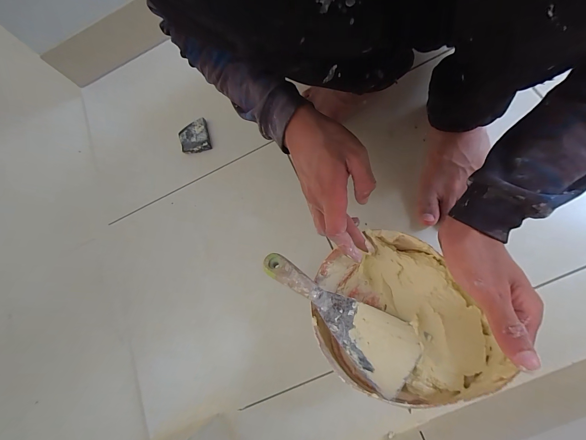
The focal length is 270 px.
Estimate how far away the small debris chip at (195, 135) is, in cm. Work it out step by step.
Edges: (193, 121), (200, 152)
True size parallel to the image plane ~ 6.5 cm
Apparent size = sqrt((200 - 193)**2 + (152 - 121)**2) = 32 px
Distance = focal length * true size / apparent size = 270 * 6.5 / 32 = 54.8 cm
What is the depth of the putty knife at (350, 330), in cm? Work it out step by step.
Edges: (271, 253), (400, 391)
True size parallel to the image plane ~ 21.4 cm
Apparent size = sqrt((400 - 271)**2 + (391 - 253)**2) = 189 px
Distance = focal length * true size / apparent size = 270 * 21.4 / 189 = 30.6 cm
